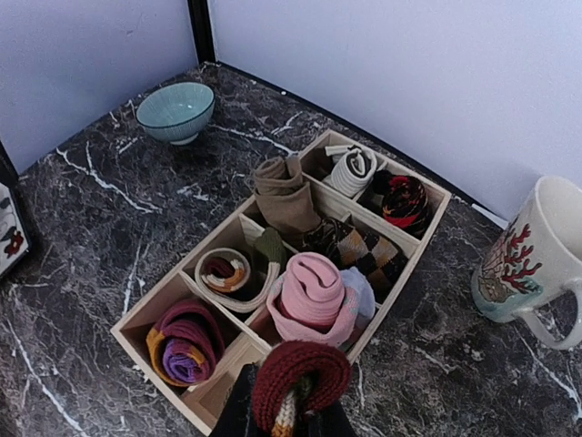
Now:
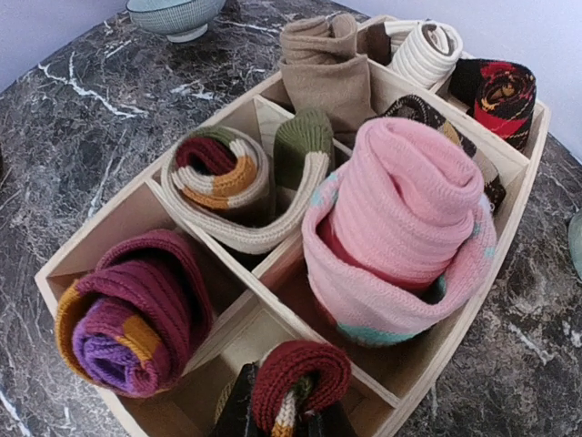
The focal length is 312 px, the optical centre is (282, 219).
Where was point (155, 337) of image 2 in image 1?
[202, 355]
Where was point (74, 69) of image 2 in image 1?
[92, 160]
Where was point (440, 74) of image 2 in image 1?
[360, 187]
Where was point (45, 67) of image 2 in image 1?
[64, 153]
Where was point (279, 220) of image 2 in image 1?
[256, 297]
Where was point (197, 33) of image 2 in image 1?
[192, 138]
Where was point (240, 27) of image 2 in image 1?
[224, 132]
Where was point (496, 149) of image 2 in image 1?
[397, 235]
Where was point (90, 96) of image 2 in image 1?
[112, 190]
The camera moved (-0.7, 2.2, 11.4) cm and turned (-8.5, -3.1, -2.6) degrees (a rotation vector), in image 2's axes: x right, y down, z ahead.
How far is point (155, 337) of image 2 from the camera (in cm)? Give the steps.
Same point in image 1: (202, 355)
Lens distortion: too large to triangulate
Depth by eye ≈ 8.1 cm
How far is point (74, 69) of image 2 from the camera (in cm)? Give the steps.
Same point in image 1: (92, 160)
Lens distortion: too large to triangulate
Depth by eye ≈ 29.6 cm
